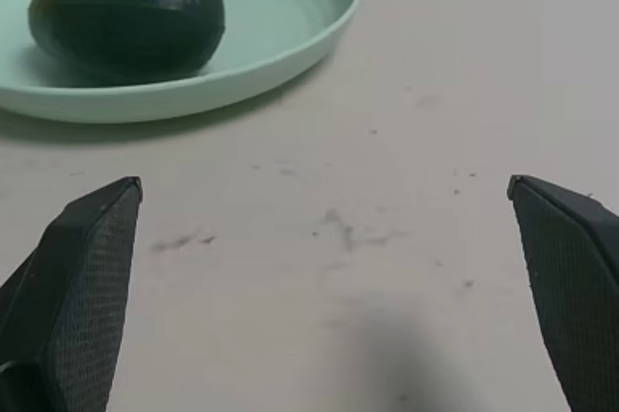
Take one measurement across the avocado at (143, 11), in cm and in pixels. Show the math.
True size ≈ 7.2 cm
Edges: (29, 18), (222, 7)
Size in the image = √((222 − 29)² + (18 − 7)²) = 193 px
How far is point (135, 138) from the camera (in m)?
0.23
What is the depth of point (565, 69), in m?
0.25
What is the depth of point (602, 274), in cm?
9.2
